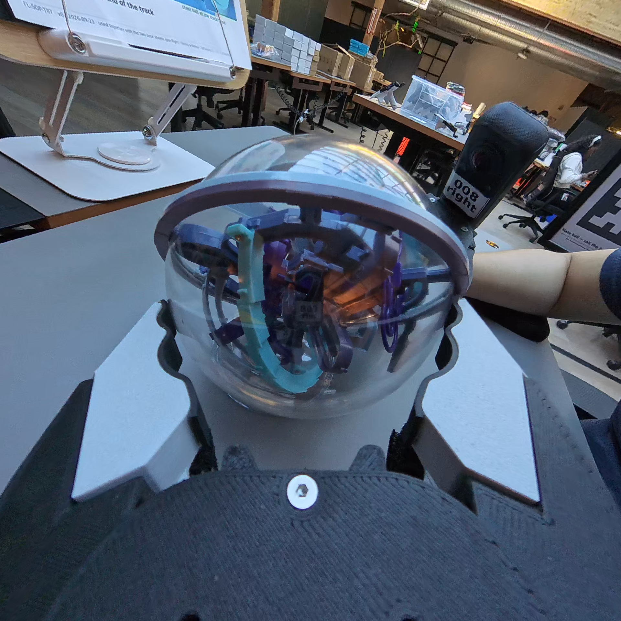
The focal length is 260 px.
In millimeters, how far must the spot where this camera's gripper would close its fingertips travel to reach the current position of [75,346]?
177

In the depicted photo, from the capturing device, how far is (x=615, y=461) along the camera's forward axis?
0.263m

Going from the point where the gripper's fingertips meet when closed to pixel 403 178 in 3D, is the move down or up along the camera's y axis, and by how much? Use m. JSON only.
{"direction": "up", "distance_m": 0.044}

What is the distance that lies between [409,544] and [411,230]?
0.083 metres

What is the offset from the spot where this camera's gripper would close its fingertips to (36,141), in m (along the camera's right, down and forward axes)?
(-0.355, -0.204, 0.185)

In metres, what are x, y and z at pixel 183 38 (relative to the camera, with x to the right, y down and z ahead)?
(-0.141, -0.301, 0.288)

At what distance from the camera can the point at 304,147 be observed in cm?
11.0

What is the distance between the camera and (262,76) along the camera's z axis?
2.299 m

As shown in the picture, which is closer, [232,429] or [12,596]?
[12,596]

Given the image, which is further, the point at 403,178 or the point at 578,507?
the point at 403,178

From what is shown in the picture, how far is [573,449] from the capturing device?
60 mm

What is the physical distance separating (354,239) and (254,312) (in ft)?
0.156

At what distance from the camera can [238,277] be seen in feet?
0.331

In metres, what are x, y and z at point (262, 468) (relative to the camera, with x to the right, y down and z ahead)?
(-0.032, 0.105, 0.172)

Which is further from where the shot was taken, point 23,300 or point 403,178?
point 23,300

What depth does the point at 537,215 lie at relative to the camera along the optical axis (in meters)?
3.680

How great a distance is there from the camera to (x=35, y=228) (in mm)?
263

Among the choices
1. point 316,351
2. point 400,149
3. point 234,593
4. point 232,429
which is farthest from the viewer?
point 400,149

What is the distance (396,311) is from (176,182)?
0.399m

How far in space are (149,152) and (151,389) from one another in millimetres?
467

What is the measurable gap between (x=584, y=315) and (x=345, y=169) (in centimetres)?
45.0

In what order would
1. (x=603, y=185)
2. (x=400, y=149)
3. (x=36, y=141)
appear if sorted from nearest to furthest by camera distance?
(x=36, y=141) → (x=603, y=185) → (x=400, y=149)

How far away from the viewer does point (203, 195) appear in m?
0.089

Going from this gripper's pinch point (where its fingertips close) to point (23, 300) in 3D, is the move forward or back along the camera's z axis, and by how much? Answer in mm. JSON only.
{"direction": "forward", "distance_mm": 46}

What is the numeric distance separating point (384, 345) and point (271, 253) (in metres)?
0.061

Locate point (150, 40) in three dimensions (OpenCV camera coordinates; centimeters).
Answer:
(-16.0, -27.0, 26.0)

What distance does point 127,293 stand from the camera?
9.11 inches
